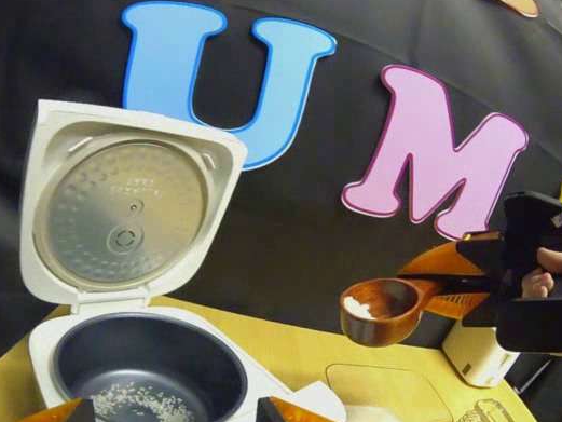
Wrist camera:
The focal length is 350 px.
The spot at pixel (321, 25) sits 48 centimetres from the camera.
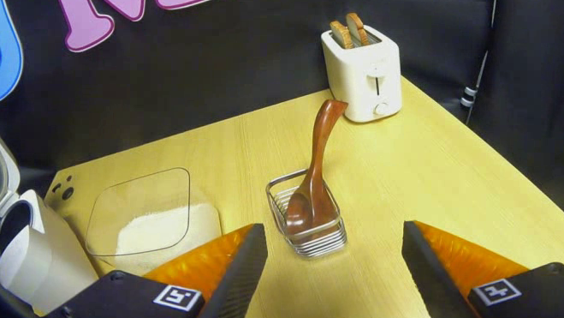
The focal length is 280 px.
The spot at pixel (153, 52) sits 47 centimetres from the camera.
